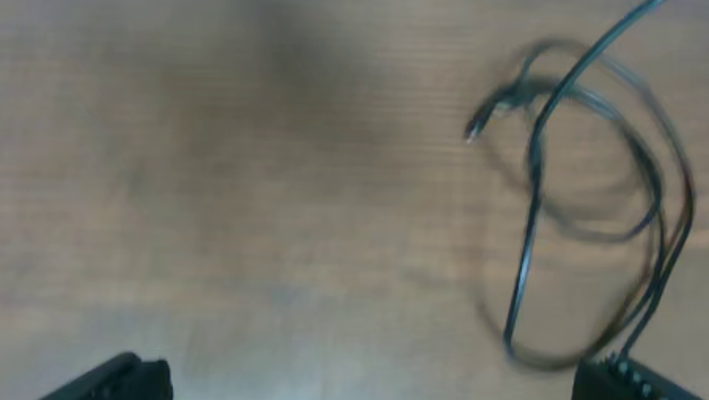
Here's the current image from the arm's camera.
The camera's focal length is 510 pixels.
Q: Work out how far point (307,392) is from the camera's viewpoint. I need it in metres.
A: 0.28 meters
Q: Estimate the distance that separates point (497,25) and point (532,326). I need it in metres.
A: 0.21 meters
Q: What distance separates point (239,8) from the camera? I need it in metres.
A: 0.31 meters
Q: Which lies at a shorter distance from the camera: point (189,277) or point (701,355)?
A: point (189,277)
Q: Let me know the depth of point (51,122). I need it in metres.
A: 0.28 meters
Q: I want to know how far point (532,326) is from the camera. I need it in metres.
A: 0.31 meters
